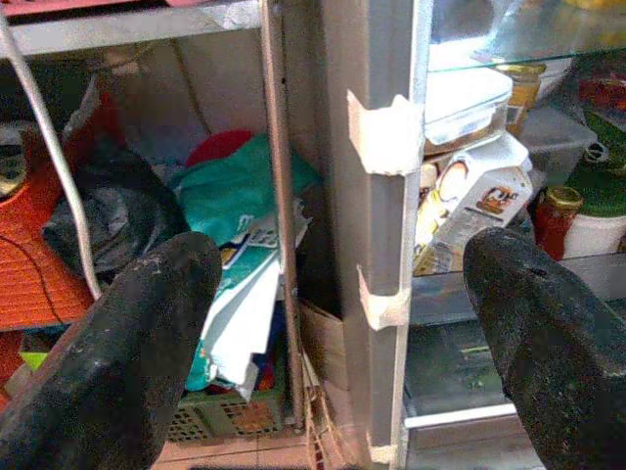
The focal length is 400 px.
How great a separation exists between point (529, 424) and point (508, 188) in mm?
395

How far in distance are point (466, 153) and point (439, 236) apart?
9.9cm

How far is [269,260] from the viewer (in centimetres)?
56.1

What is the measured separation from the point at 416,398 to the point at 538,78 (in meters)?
0.414

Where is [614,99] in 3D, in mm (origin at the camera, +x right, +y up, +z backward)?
(403, 182, -522)

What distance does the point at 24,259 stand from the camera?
0.442 metres

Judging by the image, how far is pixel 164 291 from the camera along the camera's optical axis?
2.76 inches

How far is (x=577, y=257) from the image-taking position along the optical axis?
499 millimetres

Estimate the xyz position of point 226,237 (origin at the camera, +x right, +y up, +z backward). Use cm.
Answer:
(-12.2, -0.3, -56.1)

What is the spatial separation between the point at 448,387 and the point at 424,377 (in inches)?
1.26

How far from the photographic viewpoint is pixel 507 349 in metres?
0.080

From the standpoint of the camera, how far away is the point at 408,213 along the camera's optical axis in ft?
0.867

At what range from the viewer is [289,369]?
0.743m

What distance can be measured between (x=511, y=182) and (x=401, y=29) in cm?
28.0

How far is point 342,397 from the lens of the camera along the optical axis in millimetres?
756

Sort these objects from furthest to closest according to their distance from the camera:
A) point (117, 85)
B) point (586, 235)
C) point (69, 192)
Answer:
point (117, 85) → point (586, 235) → point (69, 192)

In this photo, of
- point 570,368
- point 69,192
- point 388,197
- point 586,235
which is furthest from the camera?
point 586,235

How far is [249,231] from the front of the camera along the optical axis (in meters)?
0.596

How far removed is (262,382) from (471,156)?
1.711 ft

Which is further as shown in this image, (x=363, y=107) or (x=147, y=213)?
(x=147, y=213)

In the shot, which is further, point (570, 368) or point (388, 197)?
point (388, 197)

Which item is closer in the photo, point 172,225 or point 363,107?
point 363,107

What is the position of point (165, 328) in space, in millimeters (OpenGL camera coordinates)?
(-26, -16, -69)
